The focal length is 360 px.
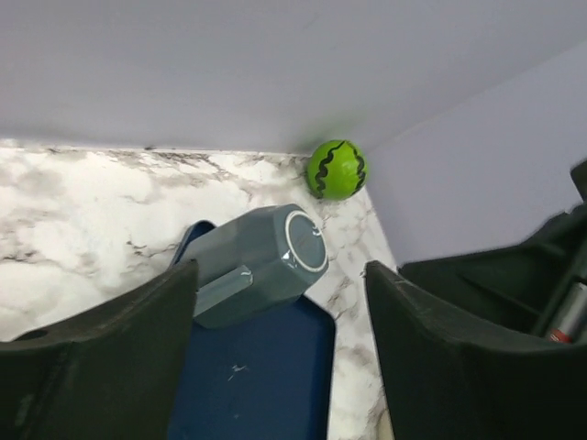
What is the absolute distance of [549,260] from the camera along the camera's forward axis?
20.4cm

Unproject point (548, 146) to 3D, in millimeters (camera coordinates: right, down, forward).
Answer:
(380, -118, 536)

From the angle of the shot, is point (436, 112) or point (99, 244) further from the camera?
point (436, 112)

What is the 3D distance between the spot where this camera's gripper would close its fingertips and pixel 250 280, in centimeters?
10.2

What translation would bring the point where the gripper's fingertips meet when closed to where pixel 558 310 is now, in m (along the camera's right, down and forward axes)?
(0.149, 0.028, 0.043)

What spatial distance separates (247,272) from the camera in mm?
245

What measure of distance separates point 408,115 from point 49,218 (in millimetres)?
499

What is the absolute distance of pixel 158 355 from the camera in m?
0.108

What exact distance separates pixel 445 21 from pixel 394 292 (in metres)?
0.304

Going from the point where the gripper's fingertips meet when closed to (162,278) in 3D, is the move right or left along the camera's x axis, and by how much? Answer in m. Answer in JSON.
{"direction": "left", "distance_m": 0.039}

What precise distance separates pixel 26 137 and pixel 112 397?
24.2 cm

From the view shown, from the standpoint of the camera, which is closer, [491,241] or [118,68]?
[118,68]

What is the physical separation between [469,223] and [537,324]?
45.6cm

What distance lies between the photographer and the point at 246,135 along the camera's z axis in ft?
1.294

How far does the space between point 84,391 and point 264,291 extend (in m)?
0.182

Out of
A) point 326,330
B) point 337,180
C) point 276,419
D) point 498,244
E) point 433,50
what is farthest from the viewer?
point 498,244

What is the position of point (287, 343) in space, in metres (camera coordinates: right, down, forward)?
(-0.009, 0.123, 0.370)

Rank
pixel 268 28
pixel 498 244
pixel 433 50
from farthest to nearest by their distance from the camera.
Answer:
pixel 498 244 → pixel 433 50 → pixel 268 28

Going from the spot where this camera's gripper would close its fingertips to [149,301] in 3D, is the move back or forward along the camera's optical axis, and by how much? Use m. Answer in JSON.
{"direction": "back", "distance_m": 0.047}

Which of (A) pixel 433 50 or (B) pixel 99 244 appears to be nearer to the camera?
(B) pixel 99 244

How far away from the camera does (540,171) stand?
1.791 ft

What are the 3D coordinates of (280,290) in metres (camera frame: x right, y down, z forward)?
(-0.011, 0.046, 0.250)

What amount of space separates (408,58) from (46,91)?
314 millimetres

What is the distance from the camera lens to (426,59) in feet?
1.230

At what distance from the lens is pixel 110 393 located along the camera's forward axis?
0.081 meters

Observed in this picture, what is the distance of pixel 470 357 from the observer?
61 millimetres

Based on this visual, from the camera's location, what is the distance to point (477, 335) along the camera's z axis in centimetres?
7.3
